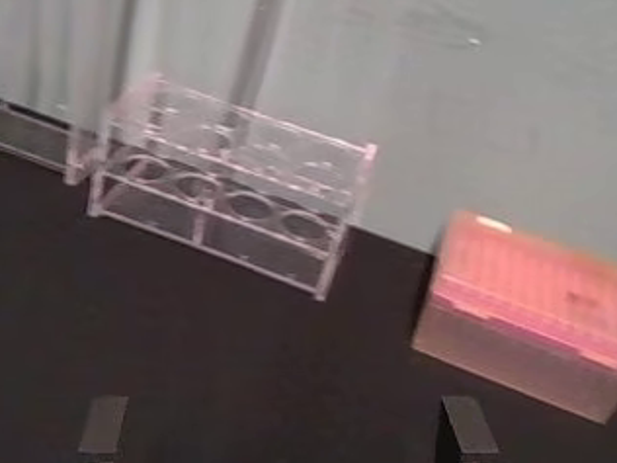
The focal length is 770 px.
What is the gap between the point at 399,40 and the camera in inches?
18.37

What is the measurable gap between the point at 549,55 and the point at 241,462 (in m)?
0.28

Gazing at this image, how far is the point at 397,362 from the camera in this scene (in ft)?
1.43

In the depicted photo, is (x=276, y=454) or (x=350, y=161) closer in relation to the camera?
(x=276, y=454)

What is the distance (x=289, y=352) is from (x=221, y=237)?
9.7cm

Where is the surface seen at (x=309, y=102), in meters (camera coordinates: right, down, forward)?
(0.000, -0.085, 0.502)

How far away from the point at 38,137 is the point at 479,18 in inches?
11.89

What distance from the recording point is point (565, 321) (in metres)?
0.42

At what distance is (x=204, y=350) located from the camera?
403mm

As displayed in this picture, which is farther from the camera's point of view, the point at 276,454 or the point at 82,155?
the point at 82,155

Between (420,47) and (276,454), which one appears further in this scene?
(420,47)

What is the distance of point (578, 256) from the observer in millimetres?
477

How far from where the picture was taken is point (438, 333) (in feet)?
1.44

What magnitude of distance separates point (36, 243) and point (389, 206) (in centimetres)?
23.1

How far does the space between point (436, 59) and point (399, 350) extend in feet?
0.57

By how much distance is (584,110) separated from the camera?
46.1 centimetres

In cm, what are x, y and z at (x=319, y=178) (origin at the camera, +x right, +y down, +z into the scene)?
(0.7, -3.6, 51.2)

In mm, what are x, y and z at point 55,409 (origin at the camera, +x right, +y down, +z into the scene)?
(-114, 80, 345)

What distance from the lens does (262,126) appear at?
508 millimetres

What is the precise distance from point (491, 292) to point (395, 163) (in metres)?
0.12

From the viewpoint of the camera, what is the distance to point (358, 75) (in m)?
0.48
